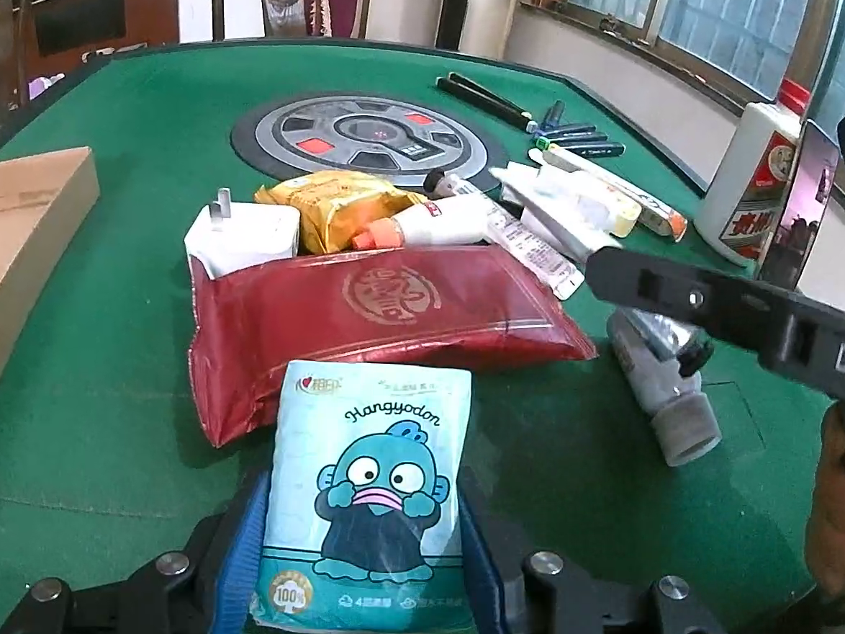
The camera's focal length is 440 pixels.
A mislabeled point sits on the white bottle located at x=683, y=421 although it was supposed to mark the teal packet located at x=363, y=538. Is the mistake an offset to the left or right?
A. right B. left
A.
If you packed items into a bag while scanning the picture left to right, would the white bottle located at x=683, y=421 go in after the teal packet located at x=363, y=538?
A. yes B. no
A.
